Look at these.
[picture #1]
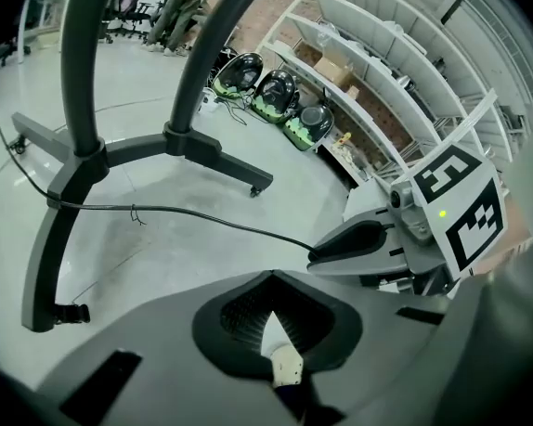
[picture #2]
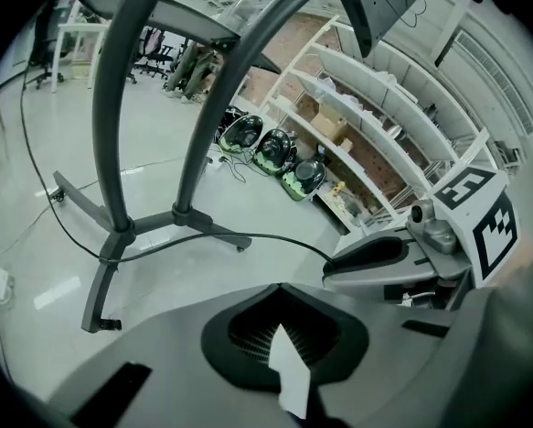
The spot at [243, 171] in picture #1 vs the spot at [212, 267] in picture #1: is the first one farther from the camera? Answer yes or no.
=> Yes
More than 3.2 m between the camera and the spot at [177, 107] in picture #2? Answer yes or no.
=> No
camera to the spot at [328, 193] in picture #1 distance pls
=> Roughly 0.950 m
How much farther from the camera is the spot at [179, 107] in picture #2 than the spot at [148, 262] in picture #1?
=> 1.085 m
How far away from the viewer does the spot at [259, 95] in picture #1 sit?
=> Roughly 0.901 m
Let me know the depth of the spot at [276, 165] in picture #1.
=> Roughly 0.724 m
